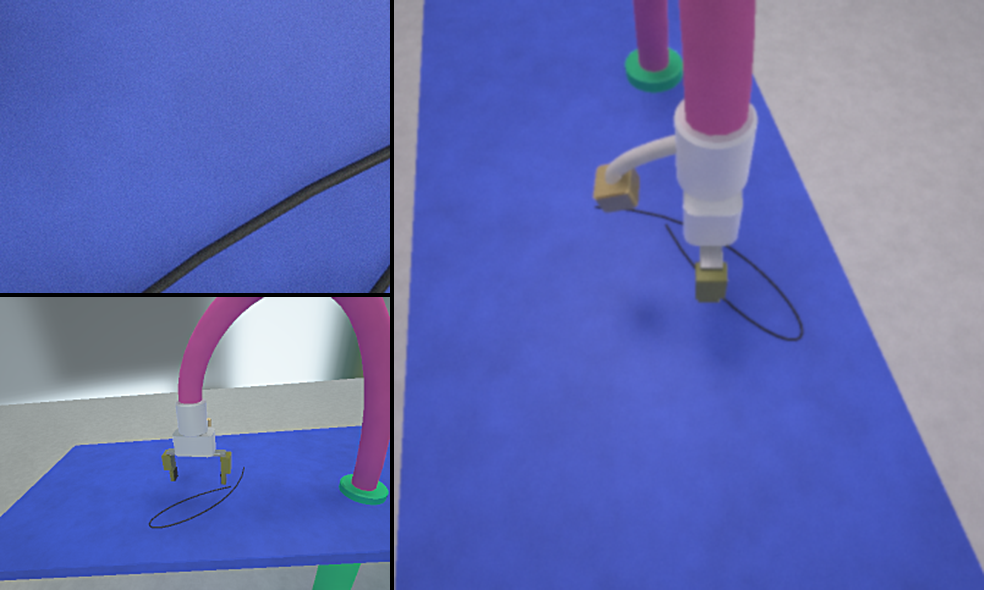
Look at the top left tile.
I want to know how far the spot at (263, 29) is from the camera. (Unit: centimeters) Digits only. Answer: 14.1
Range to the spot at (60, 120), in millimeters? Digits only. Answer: 148
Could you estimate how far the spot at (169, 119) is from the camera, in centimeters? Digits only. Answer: 14.8
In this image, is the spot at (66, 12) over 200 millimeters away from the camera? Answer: No.
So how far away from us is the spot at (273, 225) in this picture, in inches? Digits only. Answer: 6.2
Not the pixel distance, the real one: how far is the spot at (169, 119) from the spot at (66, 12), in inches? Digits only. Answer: 1.6
